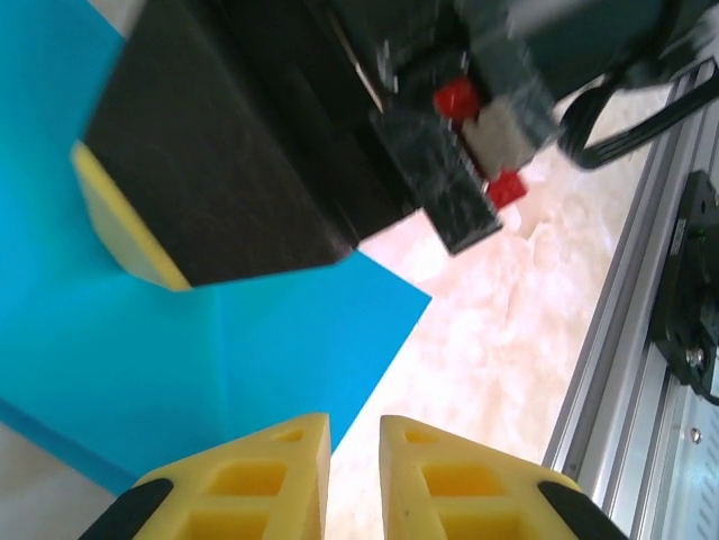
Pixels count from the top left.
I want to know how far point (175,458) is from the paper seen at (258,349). 4 centimeters
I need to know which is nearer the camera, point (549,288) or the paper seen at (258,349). the paper seen at (258,349)
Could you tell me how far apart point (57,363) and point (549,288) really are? 22 centimeters
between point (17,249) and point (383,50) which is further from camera point (17,249)
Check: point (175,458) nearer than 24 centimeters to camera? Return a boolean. true
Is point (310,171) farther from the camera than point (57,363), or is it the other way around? point (57,363)
